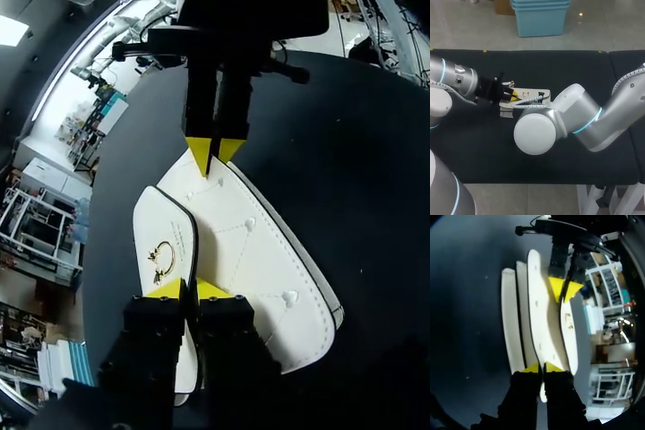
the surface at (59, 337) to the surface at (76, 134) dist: 5.5 m.
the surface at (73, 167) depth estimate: 4.2 m.
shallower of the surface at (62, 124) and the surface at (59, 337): The surface at (59, 337).
